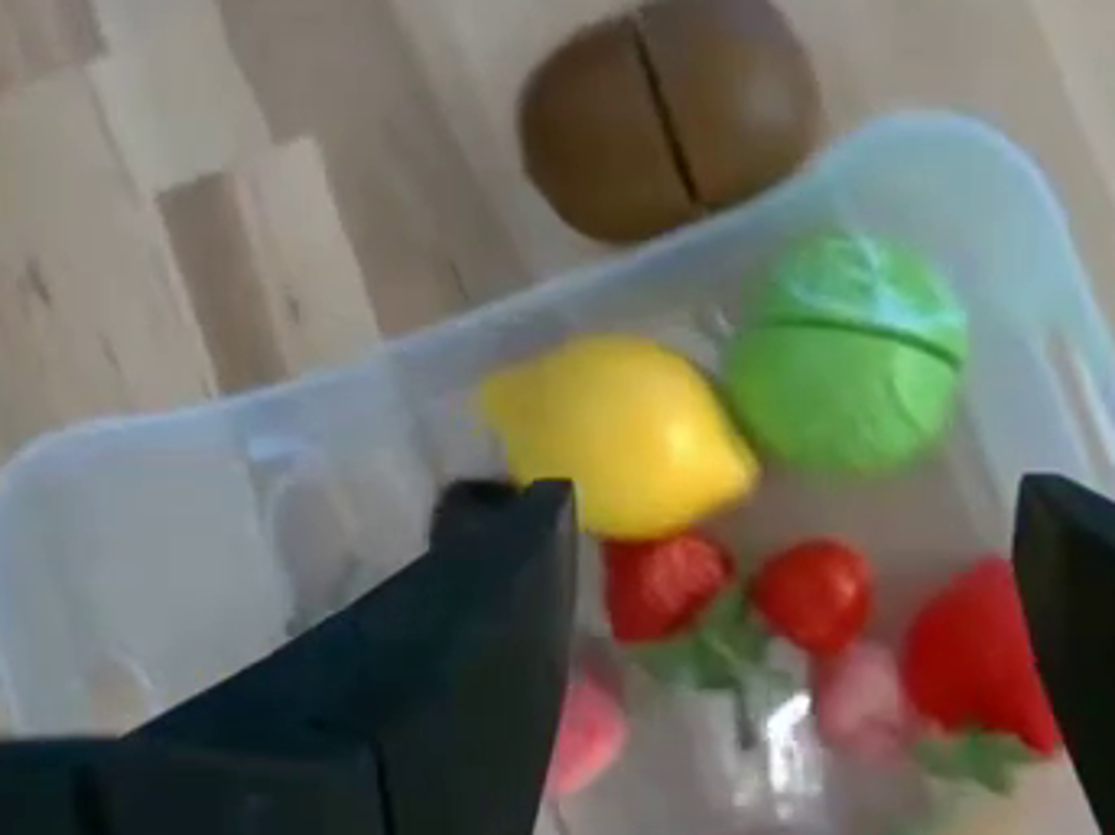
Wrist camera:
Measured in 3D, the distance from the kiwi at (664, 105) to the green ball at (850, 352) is 6.3 centimeters.
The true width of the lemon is 4.4 centimeters.
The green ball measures 4.8 centimeters across.
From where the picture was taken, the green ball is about 21.1 centimeters away.
